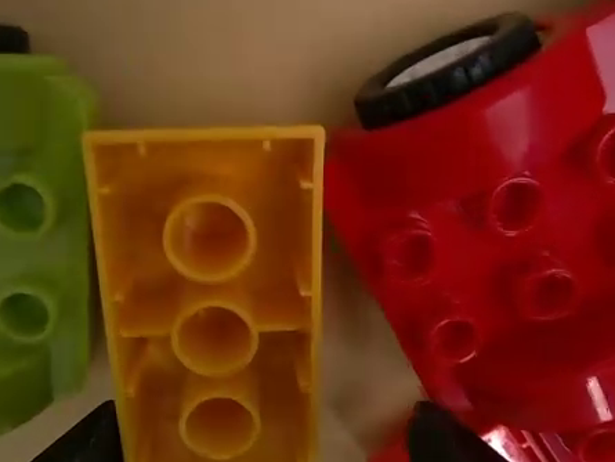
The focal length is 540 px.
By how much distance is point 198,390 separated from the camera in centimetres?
8.7

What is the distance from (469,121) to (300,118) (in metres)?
0.03

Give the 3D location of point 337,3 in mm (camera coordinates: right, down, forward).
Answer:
(5, -37, 90)

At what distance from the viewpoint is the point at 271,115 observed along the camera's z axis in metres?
0.10

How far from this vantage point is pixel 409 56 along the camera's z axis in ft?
0.30

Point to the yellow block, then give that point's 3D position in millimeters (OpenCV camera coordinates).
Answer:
[216,383], at (-15, 25, 88)

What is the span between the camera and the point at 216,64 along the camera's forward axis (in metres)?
0.09

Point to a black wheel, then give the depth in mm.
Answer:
(448, 72), 75 mm

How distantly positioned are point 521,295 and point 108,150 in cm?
6.6

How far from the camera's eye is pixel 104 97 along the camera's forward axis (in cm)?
9.0

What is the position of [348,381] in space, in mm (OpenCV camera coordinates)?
(9, 32, 115)

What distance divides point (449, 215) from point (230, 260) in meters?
0.03

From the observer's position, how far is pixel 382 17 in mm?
91

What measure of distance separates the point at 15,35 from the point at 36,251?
0.03 m

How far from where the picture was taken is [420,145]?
7.5 cm

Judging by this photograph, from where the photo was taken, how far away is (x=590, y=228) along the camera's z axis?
0.08m
